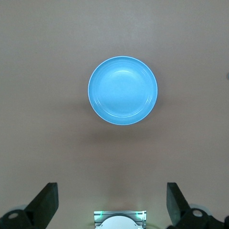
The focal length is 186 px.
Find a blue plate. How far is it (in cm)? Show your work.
Pixel: (123, 90)
Edges: (87, 91), (157, 91)
Size in the image = 157 - 87 = 70 px
Physical size ≈ 19.6 cm
Distance from the camera = focal length × physical size / size in the image = 186 × 19.6 / 70 = 52.1 cm
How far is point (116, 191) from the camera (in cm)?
64.8
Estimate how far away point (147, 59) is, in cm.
52.3
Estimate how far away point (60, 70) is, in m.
0.53
